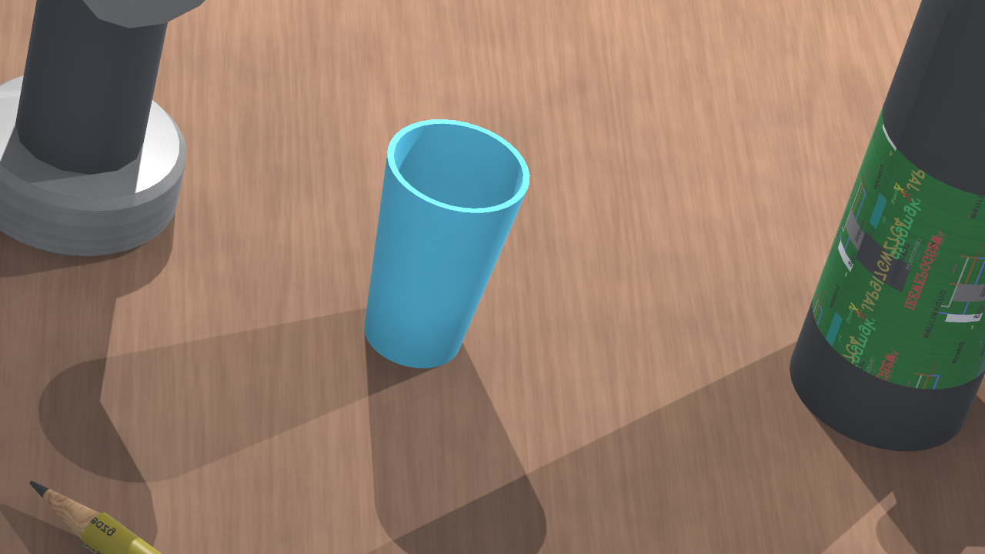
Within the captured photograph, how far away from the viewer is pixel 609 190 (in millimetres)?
1782

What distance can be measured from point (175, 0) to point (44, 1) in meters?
0.064

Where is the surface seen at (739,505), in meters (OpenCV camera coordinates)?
(0.112, 0.103, 1.626)

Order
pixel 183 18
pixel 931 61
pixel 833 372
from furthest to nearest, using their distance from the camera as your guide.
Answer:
pixel 183 18, pixel 833 372, pixel 931 61

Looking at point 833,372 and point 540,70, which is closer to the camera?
point 833,372

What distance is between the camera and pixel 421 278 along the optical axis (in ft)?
5.277

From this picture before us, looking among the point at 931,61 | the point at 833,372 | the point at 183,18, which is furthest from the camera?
the point at 183,18

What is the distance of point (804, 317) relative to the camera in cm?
173.9

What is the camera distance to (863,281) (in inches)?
64.29

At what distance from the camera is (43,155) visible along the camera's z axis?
1645mm

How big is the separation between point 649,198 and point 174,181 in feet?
0.840

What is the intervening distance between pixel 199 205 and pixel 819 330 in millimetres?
299

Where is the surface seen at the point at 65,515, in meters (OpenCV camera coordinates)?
(-0.180, 0.100, 1.513)

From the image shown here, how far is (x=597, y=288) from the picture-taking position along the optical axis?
1.721 metres

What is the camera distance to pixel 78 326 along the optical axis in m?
1.620

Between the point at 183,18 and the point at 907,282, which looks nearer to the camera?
the point at 907,282

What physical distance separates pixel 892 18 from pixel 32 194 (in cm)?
54.3

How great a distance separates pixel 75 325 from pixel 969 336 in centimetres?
40.6

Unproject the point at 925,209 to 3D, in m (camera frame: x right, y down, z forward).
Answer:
(0.192, -0.030, 1.593)

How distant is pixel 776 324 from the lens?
173.0 centimetres

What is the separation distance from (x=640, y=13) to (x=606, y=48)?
0.042 m

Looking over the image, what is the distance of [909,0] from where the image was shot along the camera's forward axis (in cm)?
197.1
